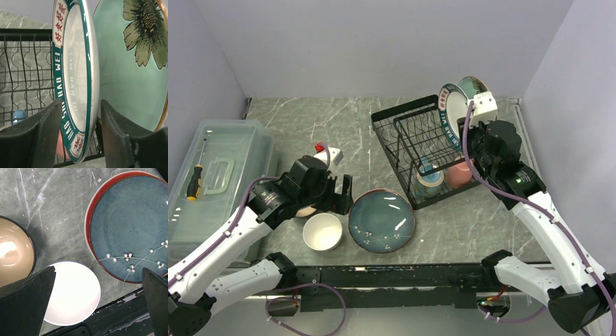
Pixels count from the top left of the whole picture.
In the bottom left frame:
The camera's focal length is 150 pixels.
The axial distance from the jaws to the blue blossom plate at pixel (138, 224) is 6.5 in.
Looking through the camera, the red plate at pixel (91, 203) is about 11.0 in away.
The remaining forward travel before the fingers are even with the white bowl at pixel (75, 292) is 1.6 in.
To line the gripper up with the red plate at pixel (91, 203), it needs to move 0.7 in to the left.
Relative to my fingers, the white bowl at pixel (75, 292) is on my left.
